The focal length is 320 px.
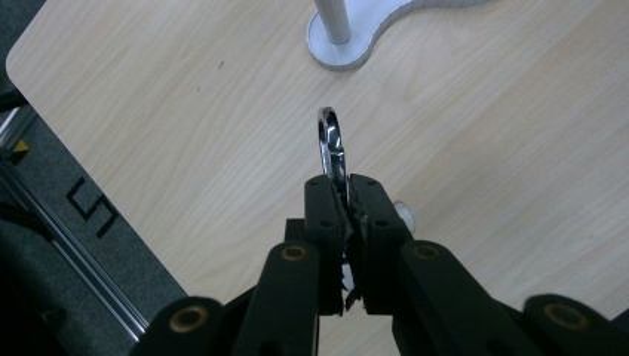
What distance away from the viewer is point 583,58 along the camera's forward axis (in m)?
0.256

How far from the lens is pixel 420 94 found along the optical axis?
10.99 inches

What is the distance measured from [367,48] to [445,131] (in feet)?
0.321

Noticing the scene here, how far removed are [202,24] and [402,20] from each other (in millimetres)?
192

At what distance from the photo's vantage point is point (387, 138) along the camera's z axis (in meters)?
0.285

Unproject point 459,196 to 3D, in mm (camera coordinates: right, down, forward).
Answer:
(124, 16, 275)

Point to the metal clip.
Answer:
[331,146]

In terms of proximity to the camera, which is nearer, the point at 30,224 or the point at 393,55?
the point at 393,55

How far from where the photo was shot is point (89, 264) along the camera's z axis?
105.7 centimetres

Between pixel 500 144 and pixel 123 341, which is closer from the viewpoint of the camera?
pixel 500 144

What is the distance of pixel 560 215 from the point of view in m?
0.261

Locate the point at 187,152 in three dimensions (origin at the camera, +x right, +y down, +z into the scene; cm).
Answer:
(-12.7, -2.6, 32.2)

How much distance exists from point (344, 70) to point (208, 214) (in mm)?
190

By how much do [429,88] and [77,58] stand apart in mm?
364

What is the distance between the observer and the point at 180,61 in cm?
32.2

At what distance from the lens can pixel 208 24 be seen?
1.034ft

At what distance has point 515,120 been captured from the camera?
0.871ft
